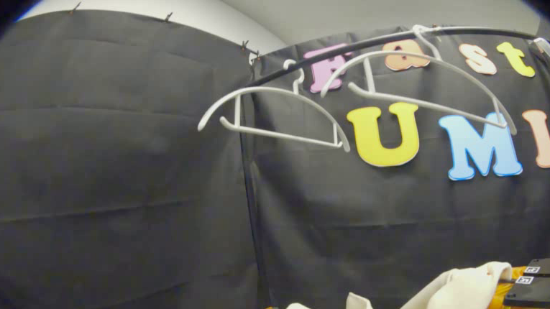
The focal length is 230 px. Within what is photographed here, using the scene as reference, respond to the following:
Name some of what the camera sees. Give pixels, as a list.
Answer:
- dark rod [468, 30]

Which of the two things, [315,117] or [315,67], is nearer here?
[315,117]

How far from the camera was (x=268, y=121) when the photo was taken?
1.22m

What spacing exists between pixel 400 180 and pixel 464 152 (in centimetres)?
29.9

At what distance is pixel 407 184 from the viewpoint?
756mm

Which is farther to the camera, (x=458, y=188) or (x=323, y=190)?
(x=323, y=190)

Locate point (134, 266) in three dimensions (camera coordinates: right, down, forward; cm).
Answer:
(-46.7, 38.8, 55.4)

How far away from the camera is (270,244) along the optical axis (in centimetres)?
91.5

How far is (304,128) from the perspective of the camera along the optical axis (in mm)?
1090

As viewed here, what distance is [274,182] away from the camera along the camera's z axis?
101.0 centimetres

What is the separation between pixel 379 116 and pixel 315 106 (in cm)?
58.3

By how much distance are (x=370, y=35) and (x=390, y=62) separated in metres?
0.31

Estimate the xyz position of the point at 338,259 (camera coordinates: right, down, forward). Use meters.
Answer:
(0.252, 0.454, 0.778)

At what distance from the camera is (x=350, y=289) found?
0.71 metres

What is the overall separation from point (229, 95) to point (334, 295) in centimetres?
89.1

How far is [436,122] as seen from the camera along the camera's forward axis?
764 mm

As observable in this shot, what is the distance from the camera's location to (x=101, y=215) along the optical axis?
1.758 ft

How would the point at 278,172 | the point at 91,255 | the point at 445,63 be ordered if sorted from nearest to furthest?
1. the point at 445,63
2. the point at 91,255
3. the point at 278,172
